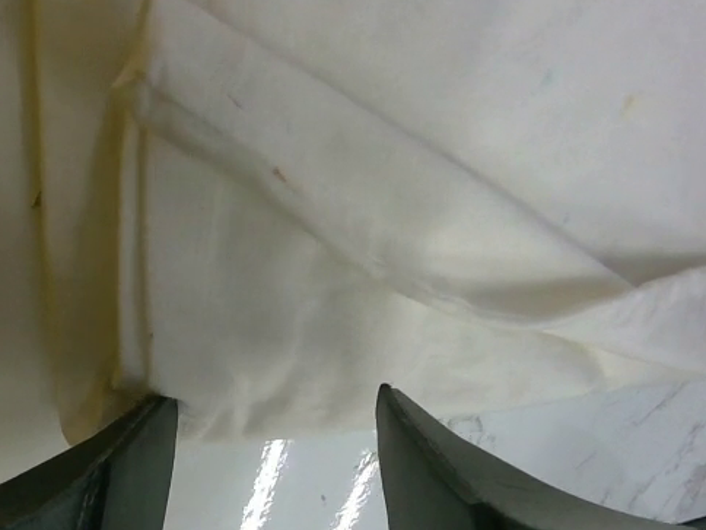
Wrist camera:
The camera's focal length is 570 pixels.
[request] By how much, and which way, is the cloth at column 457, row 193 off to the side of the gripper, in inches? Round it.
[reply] right by 2 in
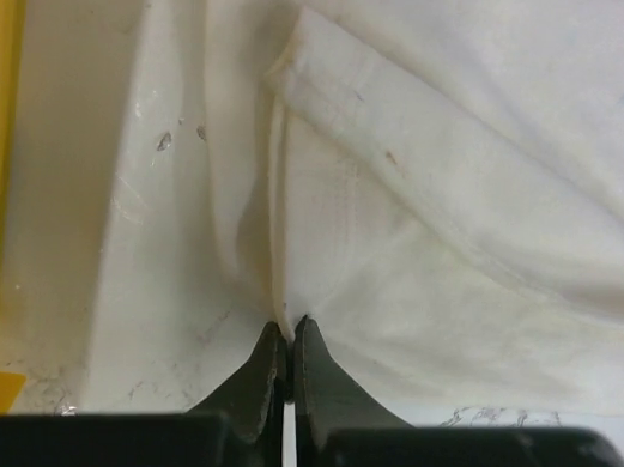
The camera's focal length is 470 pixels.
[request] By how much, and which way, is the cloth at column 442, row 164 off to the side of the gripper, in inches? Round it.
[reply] right by 2 in
